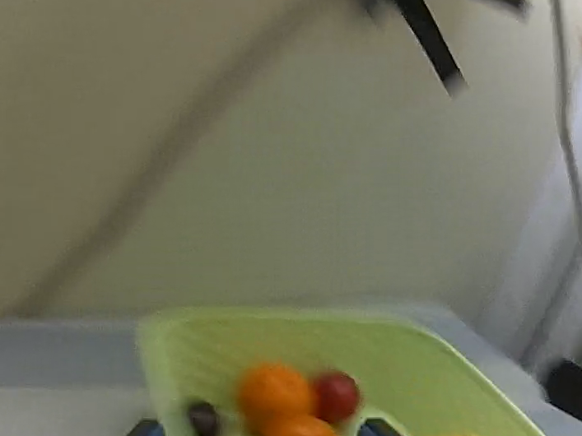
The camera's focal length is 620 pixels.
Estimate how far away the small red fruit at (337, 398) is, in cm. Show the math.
True span ≈ 2.9 cm
Endpoints: (335, 371), (339, 426)
Span in pixels = √((339 − 335)² + (426 − 371)²) = 55 px
Distance = focal length × true span ÷ span in pixels = 620 × 2.9 ÷ 55 = 32.7 cm
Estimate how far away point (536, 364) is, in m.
0.588
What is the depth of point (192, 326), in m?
0.299
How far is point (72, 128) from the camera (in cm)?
32.1
